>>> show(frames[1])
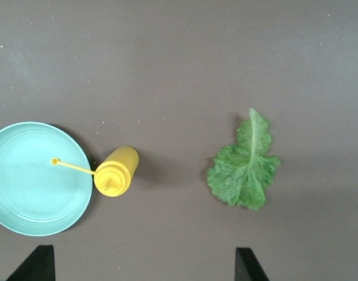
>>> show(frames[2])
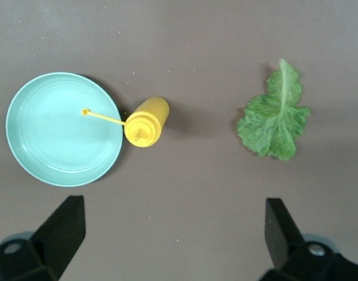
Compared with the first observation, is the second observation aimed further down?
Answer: yes
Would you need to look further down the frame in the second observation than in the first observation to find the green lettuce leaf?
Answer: no
